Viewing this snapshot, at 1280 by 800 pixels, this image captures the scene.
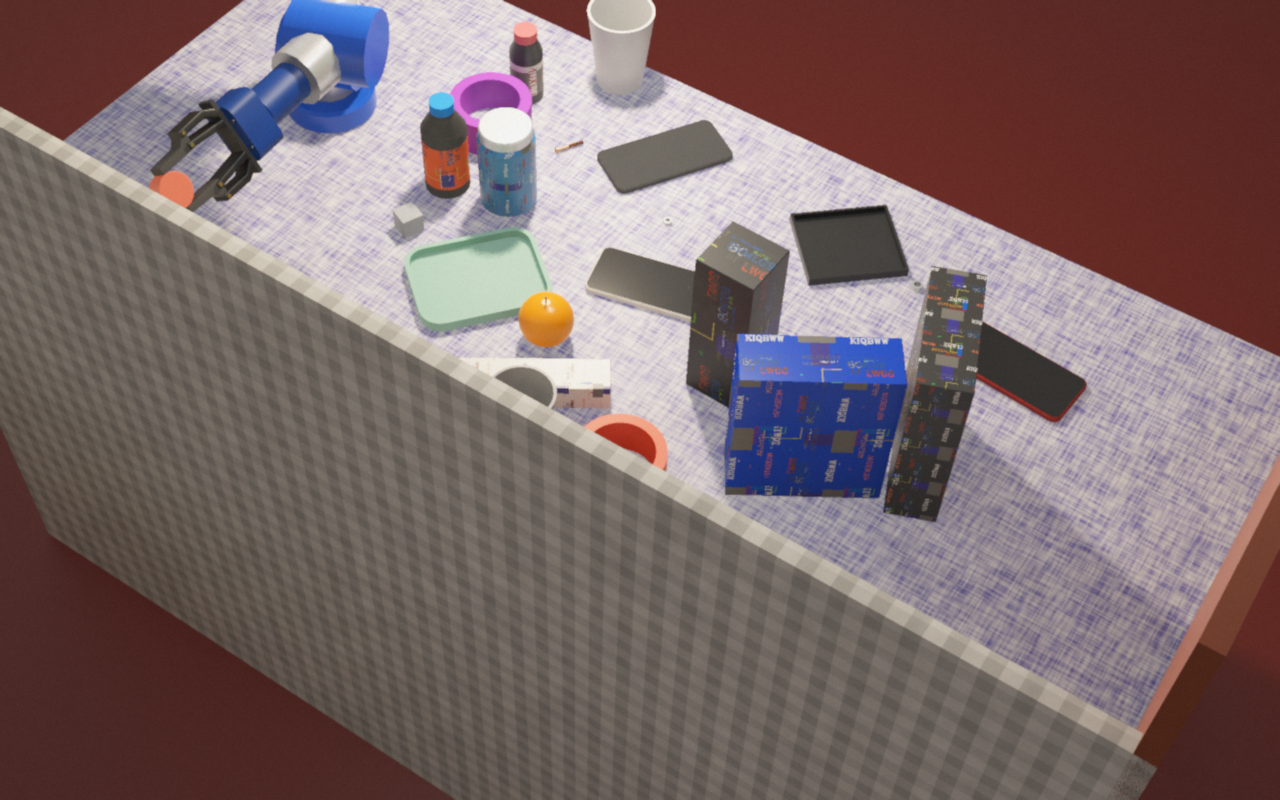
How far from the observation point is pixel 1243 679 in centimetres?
238.0

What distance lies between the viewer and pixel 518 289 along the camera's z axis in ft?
6.44

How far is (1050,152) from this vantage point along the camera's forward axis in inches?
119.62

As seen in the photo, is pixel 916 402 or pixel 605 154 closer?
pixel 916 402

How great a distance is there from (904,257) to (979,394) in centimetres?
20.9

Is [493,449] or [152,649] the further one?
[152,649]

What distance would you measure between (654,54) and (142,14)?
0.98m

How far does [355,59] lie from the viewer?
180.5 cm

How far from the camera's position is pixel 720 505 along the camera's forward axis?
139.2 cm

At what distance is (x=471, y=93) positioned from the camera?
2125mm

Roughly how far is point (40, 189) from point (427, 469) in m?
0.49

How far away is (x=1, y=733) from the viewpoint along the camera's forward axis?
2.27 m

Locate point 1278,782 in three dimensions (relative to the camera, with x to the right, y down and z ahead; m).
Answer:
(0.871, 0.522, 2.283)

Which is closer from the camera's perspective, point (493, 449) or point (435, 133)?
point (493, 449)

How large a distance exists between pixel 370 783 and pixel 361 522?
1.950 feet

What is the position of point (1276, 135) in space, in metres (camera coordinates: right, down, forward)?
(1.173, -0.487, 3.084)

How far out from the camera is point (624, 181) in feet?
6.79
